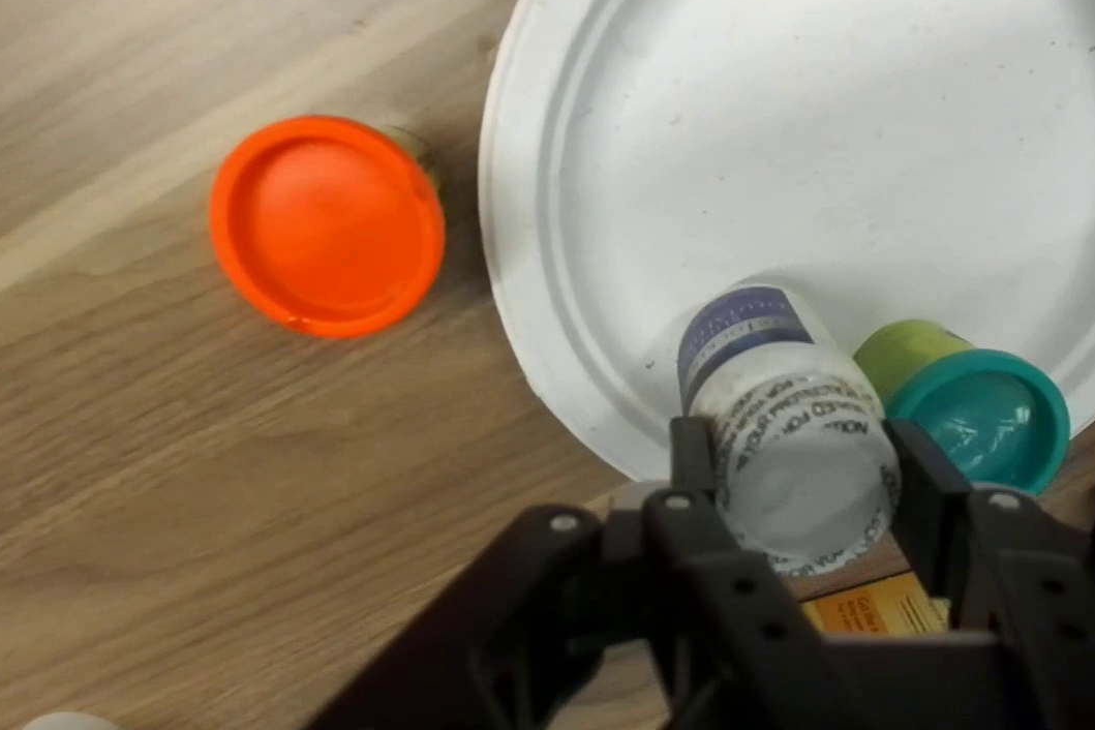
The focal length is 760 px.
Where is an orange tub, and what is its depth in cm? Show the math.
Location: (326, 224)
Edges: (250, 302), (403, 149)
Size in the image = √((403 − 250)² + (302 − 149)²) = 216 px
Real size ≈ 5.2 cm
Depth = focal length × real size ÷ size in the image = 760 × 5.2 ÷ 216 = 18.3 cm
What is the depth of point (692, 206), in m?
0.231
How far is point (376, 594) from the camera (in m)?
0.278
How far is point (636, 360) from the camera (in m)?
0.247
